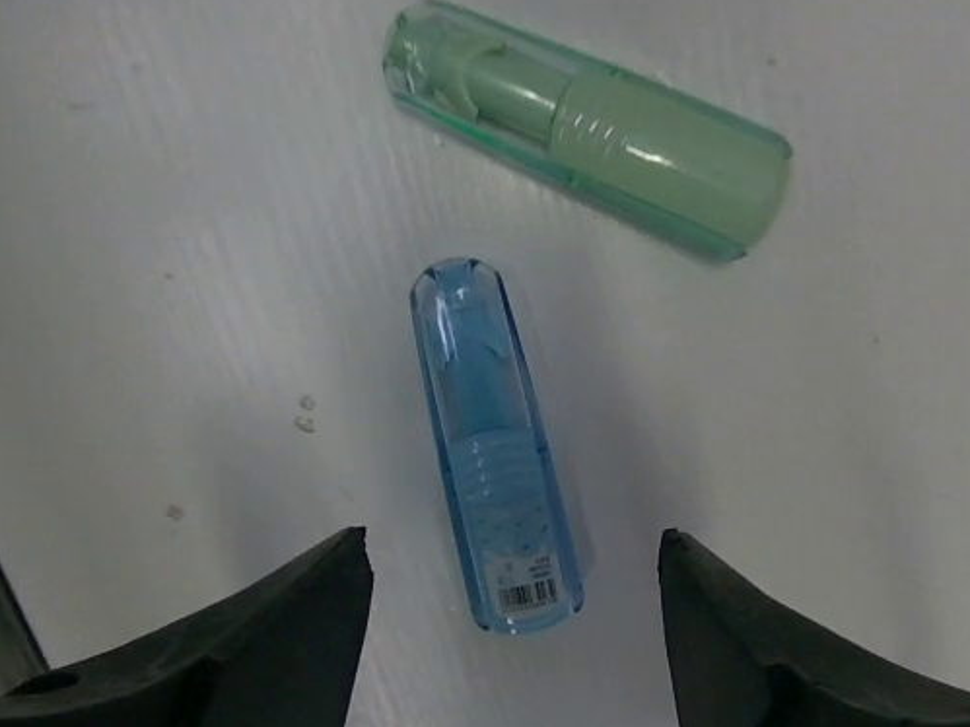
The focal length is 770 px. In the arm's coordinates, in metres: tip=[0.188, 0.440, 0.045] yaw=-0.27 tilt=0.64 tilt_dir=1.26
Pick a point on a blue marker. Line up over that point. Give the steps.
Blue marker: pixel (498, 467)
Where the gripper would land: (513, 516)
Offset right in the picture ≈ -0.003 m
Offset up in the picture ≈ 0.012 m
Picture right, in the arm's axes = (cos(yaw), sin(yaw)) = (cos(-0.27), sin(-0.27)) = (0.964, -0.267)
Picture up, in the arm's axes = (-sin(yaw), cos(yaw)) = (0.267, 0.964)
Move = offset right × picture right + offset up × picture up = -0.003 × (0.964, -0.267) + 0.012 × (0.267, 0.964) = (0.000, 0.012) m
Target = tip + move = (0.188, 0.440) + (0.000, 0.012) = (0.188, 0.452) m
Length of the move = √(0.000² + 0.012²) = 0.012 m
Lined up before moving (within 0.02 m)? 0.012 < 0.02, so yes
